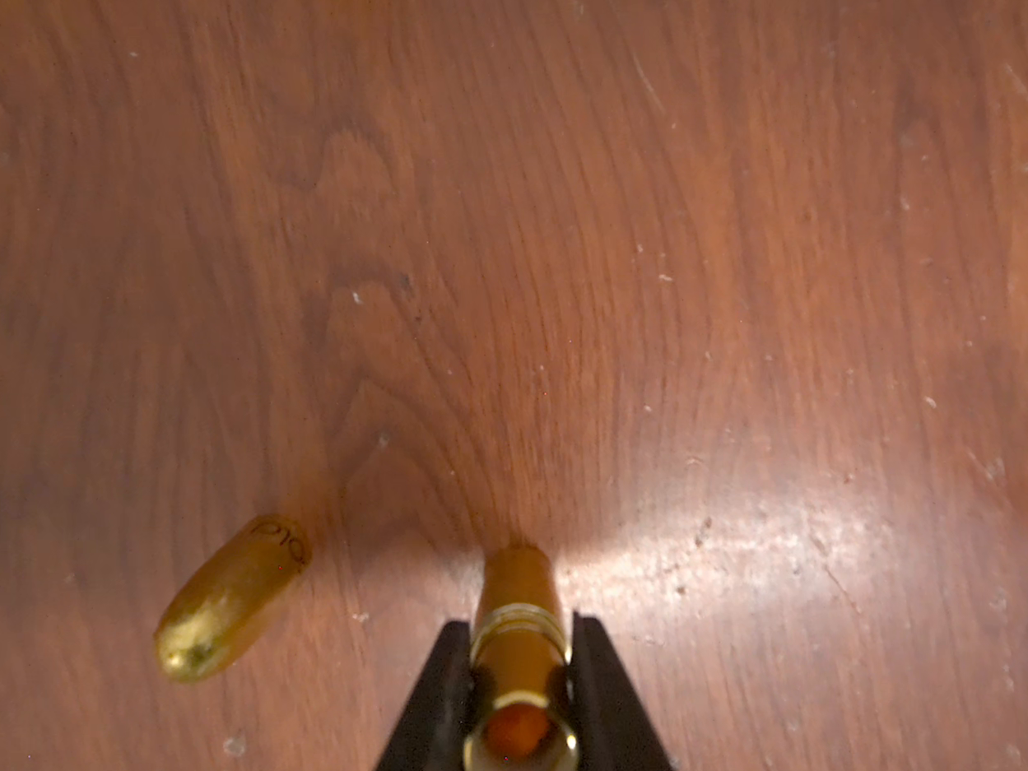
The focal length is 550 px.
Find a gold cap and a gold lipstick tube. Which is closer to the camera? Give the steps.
Gold cap: pixel (230, 597), depth ≈ 10.9 cm
Gold lipstick tube: pixel (516, 680), depth ≈ 7.7 cm
Compare the depths: 7.7 < 10.9
Answer: gold lipstick tube
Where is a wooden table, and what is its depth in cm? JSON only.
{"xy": [688, 201], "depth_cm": 13.3}
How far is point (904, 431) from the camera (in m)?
0.138
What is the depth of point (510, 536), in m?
0.137
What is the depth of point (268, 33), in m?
0.129
